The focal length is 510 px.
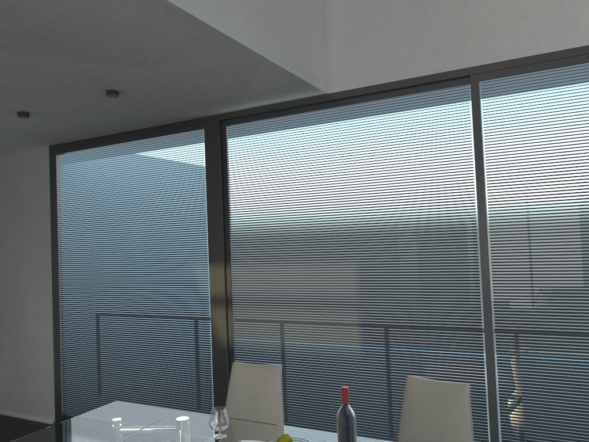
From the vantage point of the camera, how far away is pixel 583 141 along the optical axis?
9.51ft

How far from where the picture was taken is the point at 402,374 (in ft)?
11.0

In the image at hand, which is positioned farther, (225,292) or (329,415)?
(225,292)

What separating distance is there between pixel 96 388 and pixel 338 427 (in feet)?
11.1

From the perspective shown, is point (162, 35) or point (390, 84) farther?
point (390, 84)

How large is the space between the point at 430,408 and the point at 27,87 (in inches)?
119

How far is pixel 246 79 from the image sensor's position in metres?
3.26

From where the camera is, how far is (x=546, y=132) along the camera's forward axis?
9.80ft

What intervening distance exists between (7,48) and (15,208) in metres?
3.09

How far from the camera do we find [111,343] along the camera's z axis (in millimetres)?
4609

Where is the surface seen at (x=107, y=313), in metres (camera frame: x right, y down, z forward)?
(-1.69, 0.84, 4.62)

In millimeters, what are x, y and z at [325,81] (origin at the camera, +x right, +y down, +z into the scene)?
(219, -991, 3625)

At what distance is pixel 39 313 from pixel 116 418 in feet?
9.07

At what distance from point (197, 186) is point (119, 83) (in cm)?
117

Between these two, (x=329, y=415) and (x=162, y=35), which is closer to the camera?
(x=162, y=35)

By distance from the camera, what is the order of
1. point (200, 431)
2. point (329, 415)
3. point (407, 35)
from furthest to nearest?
point (329, 415)
point (407, 35)
point (200, 431)

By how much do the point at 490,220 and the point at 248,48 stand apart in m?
1.76

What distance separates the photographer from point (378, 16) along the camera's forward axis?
3474mm

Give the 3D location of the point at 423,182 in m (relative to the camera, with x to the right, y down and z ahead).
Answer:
(0.85, -0.25, 3.34)

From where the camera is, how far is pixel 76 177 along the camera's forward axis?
191 inches

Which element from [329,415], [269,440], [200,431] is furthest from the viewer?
[329,415]

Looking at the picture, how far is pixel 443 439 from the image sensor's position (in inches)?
92.8

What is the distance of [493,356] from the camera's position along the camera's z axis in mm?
3102
